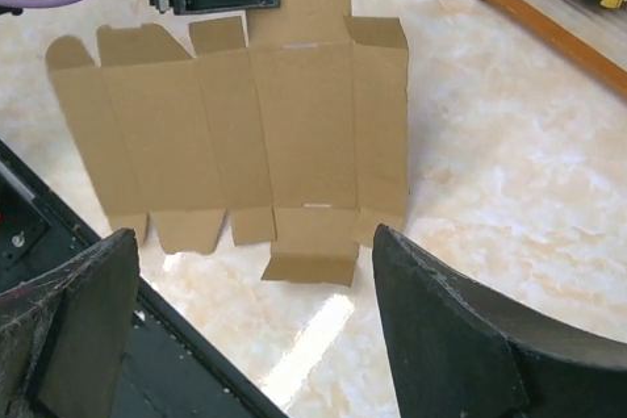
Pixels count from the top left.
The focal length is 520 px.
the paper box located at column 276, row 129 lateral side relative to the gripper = Right.
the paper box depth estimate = 49.0 cm.
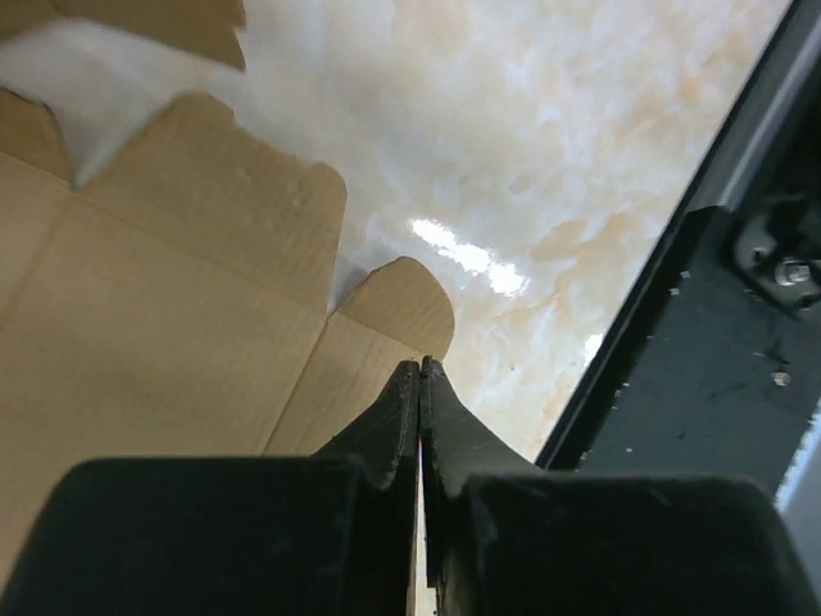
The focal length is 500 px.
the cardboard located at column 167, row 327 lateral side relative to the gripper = Left.
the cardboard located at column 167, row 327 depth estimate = 16.7 cm.
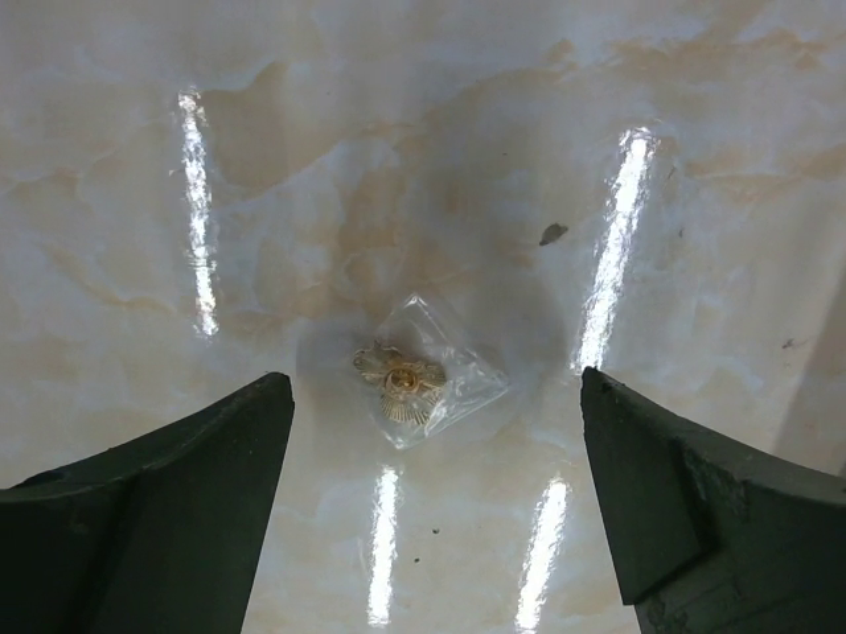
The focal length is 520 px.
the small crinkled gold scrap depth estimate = 16.1 cm.
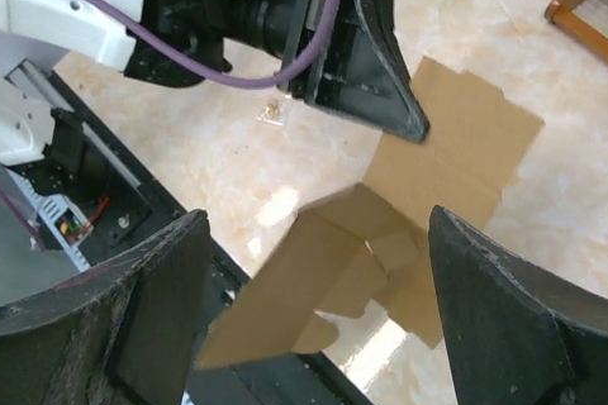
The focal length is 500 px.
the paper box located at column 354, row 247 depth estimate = 42.8 cm.
